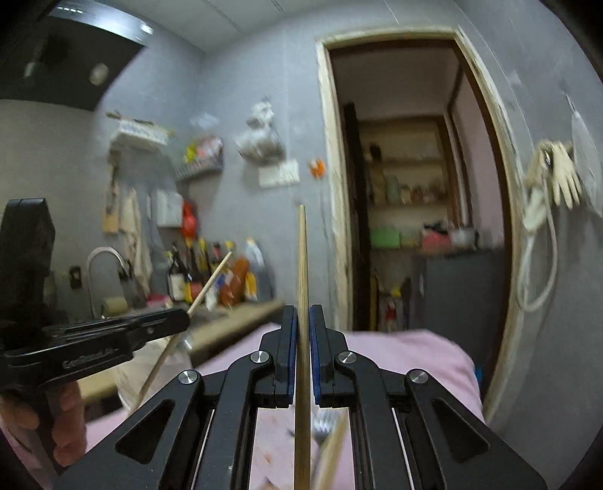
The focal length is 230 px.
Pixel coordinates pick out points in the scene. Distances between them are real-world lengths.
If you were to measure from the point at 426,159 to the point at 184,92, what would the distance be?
77.26 inches

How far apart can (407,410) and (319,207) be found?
81.8 centimetres

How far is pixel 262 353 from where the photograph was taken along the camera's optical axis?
0.083 metres

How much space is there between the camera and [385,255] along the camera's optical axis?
2019mm

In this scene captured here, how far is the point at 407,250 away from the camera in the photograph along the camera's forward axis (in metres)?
1.925

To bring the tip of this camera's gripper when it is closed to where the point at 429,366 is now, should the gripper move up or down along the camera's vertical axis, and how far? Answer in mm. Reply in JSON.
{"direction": "down", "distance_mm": 161}

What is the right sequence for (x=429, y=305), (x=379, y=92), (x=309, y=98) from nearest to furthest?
1. (x=309, y=98)
2. (x=429, y=305)
3. (x=379, y=92)

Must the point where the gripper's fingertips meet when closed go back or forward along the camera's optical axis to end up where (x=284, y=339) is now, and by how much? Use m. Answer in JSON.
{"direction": "back", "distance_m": 0.035}

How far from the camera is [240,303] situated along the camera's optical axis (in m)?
0.871

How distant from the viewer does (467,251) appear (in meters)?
0.949

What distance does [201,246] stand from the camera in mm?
1015

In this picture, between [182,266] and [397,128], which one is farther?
[397,128]

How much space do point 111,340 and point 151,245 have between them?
0.990 meters

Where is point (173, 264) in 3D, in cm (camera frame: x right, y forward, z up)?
(-54.4, 89.9, -5.3)

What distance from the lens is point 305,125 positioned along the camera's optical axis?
0.842 meters

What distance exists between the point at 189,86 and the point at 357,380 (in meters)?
1.544

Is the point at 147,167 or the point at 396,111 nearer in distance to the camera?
the point at 147,167

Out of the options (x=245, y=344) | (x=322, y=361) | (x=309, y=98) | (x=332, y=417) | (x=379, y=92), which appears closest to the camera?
(x=322, y=361)

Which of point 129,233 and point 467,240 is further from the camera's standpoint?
point 467,240

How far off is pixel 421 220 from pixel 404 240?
0.263 m

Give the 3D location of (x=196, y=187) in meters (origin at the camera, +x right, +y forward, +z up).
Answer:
(-0.533, 1.093, 0.332)

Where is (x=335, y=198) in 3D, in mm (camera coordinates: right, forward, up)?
(134, 827, 195)

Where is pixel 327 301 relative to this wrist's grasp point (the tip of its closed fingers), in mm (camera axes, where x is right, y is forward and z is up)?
(107, 725, -151)

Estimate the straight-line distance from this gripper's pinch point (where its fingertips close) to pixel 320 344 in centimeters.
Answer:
4.1

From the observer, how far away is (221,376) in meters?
0.073

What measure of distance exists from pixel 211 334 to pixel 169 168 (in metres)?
0.858

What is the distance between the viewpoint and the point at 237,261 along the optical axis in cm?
88.9
